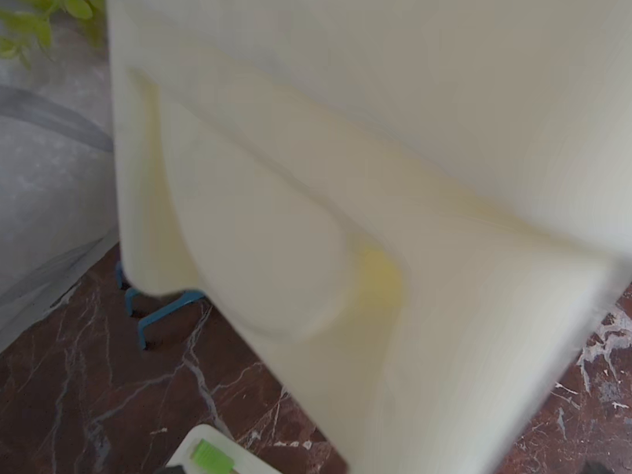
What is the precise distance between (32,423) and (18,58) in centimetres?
26.2

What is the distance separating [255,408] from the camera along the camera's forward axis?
30.9cm

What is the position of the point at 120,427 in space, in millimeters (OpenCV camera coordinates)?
(-145, 136, 317)

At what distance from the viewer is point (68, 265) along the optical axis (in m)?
0.430

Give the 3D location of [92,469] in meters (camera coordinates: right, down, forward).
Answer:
(-0.157, 0.158, 0.303)

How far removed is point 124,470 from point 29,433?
82mm

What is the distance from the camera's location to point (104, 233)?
0.454m

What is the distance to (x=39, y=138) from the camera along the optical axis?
380mm

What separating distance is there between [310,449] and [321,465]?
0.013 metres

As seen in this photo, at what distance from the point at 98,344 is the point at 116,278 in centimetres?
6.1

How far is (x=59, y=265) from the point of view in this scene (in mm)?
426

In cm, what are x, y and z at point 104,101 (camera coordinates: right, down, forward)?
(-19.1, -11.7, 41.2)

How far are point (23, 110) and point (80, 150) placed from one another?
0.172 feet

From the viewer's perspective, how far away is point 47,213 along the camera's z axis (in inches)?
15.93

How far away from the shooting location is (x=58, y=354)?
360 millimetres

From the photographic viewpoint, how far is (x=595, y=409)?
267mm

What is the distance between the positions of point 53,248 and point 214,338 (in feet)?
0.615

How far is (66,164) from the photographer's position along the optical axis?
0.405 metres
